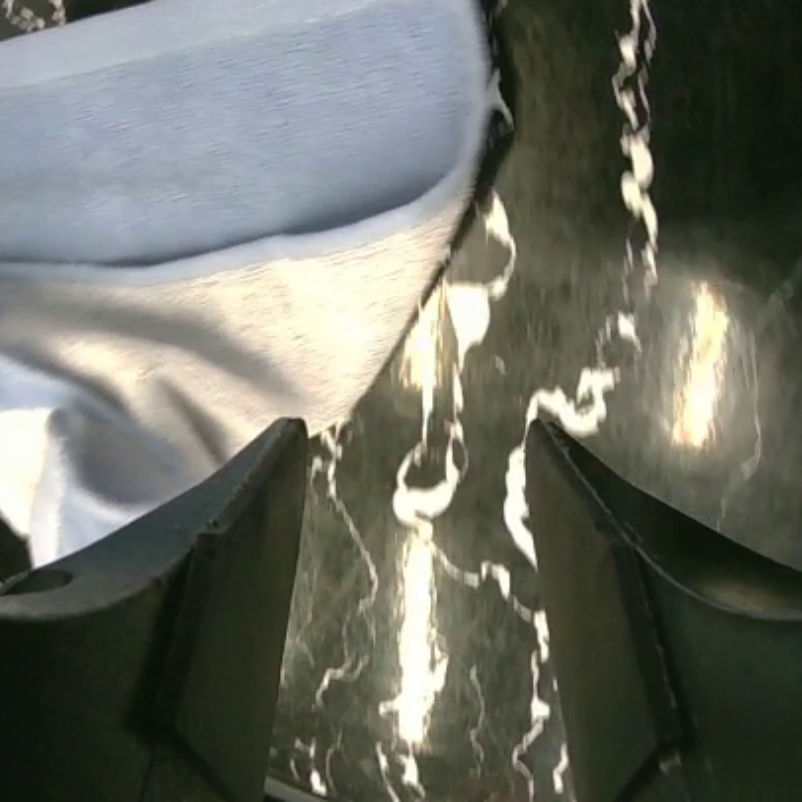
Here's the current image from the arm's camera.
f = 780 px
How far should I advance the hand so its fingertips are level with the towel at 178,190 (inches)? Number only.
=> 4.4
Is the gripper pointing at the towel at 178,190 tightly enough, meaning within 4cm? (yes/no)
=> No
